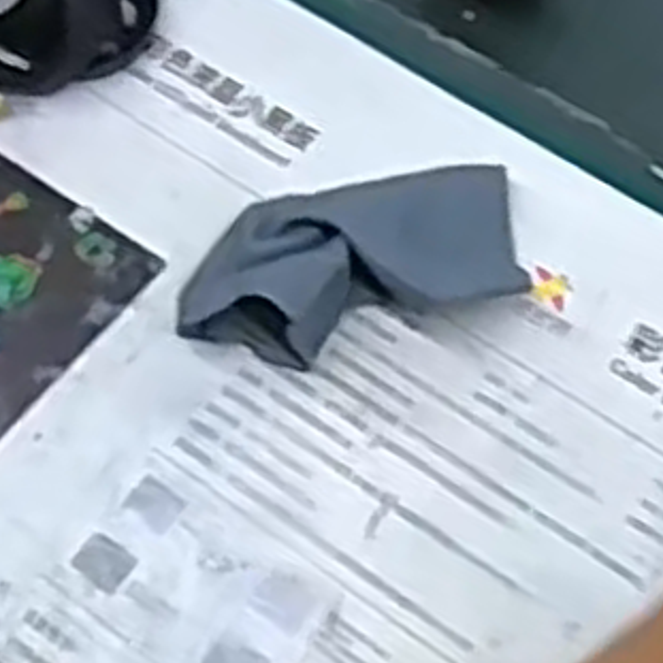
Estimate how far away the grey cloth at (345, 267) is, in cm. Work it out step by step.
Edges: (175, 314), (515, 240)
Physical span: about 13.0 cm
Apparent span = sqrt((515 - 175)^2 + (314 - 240)^2) = 348 px
Focal length: about 1430 px
Distance = focal length * physical span / apparent span = 1430 * 13.0 / 348 = 53.4 cm
